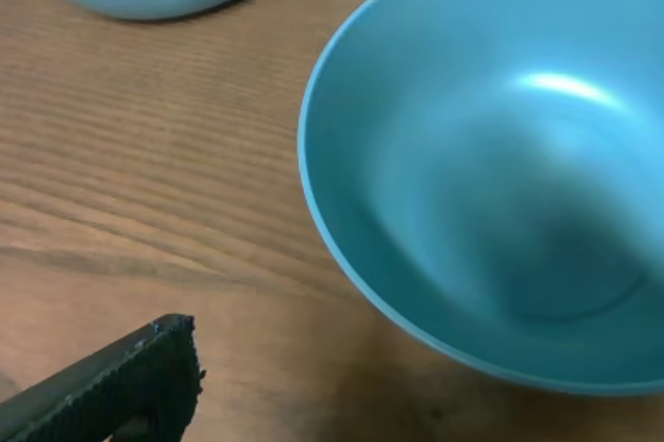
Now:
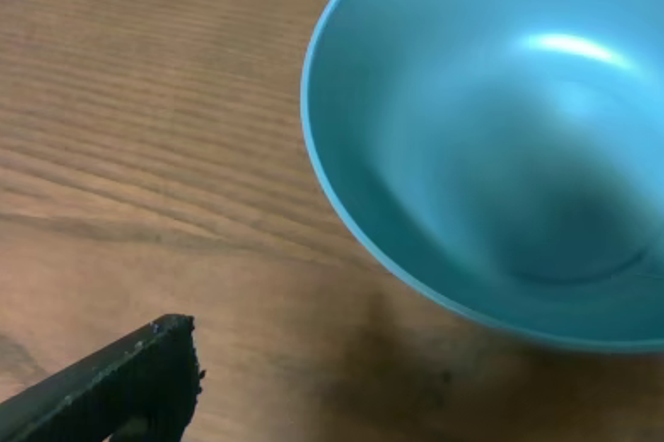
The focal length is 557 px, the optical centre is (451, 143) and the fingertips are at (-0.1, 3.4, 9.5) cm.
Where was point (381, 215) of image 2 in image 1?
[373, 253]
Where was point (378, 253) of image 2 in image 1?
[368, 292]
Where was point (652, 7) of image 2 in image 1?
[641, 50]
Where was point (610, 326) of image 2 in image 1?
[602, 365]
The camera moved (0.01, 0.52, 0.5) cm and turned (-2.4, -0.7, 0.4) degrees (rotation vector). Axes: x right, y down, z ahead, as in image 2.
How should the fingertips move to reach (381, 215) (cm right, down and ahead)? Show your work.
Same point in image 1: (373, 253)
Lens distortion: small
With the camera's turn undone = (373, 253) rotated by (2.4, 0.7, -0.4) degrees = (381, 229)
Disparity in y = 229 - 215 = 14 px
Pixels from centre = 229 - 143 = 86 px
Depth = (focal length * move down - pixels from centre * move ahead) / disparity = (557 * 0.52 - 86 * 0.5) / 14 = (289.64 - 43) / 14 = 246.64 / 14 = 17.6 cm
Right of the camera = (x - centre x) * depth / focal length = (381 - 451) * 17.6 / 557 = -2.2 cm
Down from the camera = (y - centre y) * depth / focal length = (215 - 143) * 17.6 / 557 = 2.3 cm
Offset = (right, down, depth) - fingertips = (-2.2, 2.3, 17.6) - (-0.1, 3.4, 9.5) = (-2.1, -1.1, 8.1) cm
If I closed now, would that point be between the fingertips? no
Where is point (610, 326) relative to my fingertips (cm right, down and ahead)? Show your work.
Same point in image 1: (602, 365)
Lens distortion: small
With the camera's turn undone = (602, 365) rotated by (2.4, 0.7, -0.4) degrees = (608, 338)
Disparity in y = 338 - 326 = 12 px
Pixels from centre = 338 - 143 = 195 px
Depth = (focal length * move down - pixels from centre * move ahead) / disparity = (557 * 0.52 - 195 * 0.5) / 12 = (289.64 - 97.5) / 12 = 192.14 / 12 = 16.0 cm
Right of the camera = (x - centre x) * depth / focal length = (610 - 451) * 16.0 / 557 = 4.6 cm
Down from the camera = (y - centre y) * depth / focal length = (326 - 143) * 16.0 / 557 = 5.3 cm
Offset = (right, down, depth) - fingertips = (4.6, 5.3, 16.0) - (-0.1, 3.4, 9.5) = (4.7, 1.9, 6.5) cm
If I closed now, would that point be between the fingertips? no
